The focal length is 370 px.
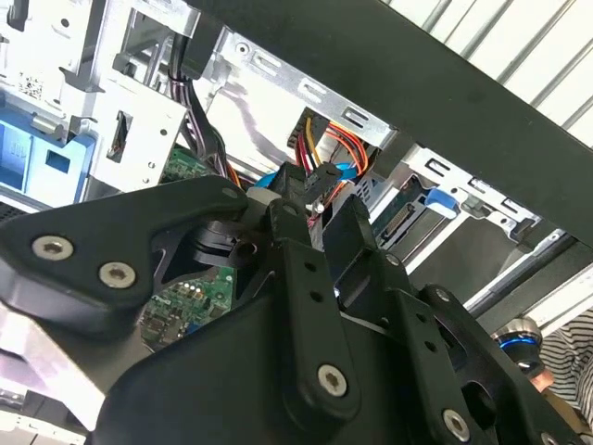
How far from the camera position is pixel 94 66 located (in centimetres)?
16.2

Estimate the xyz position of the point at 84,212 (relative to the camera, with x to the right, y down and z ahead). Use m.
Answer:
(-0.044, -0.002, 0.077)

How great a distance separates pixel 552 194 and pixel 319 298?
14.8 centimetres

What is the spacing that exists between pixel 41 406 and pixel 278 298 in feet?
1.269

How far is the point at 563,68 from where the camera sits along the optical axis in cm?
30.4

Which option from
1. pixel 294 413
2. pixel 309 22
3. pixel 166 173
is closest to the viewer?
pixel 294 413

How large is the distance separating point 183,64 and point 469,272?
21.9cm

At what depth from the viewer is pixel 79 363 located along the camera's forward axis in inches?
2.39

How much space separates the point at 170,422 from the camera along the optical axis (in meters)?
0.054

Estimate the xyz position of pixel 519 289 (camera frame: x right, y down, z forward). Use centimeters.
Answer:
(12.7, 3.9, 20.5)

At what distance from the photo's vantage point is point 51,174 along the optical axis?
183mm

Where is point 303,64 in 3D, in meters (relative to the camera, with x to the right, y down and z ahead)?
(0.003, -0.062, 0.145)

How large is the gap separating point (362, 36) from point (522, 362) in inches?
17.86

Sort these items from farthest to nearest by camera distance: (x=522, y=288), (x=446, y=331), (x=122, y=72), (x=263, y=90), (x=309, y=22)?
1. (x=263, y=90)
2. (x=522, y=288)
3. (x=122, y=72)
4. (x=309, y=22)
5. (x=446, y=331)

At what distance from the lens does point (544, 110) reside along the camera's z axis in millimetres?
323

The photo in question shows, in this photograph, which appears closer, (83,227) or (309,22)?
(83,227)

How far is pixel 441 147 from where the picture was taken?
16.1 cm

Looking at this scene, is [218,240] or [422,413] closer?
[422,413]

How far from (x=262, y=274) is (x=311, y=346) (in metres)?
0.036

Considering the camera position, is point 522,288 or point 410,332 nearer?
point 410,332

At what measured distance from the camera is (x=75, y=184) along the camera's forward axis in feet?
0.611

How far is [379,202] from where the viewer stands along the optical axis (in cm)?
21.2

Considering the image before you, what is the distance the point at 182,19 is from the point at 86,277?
0.119m
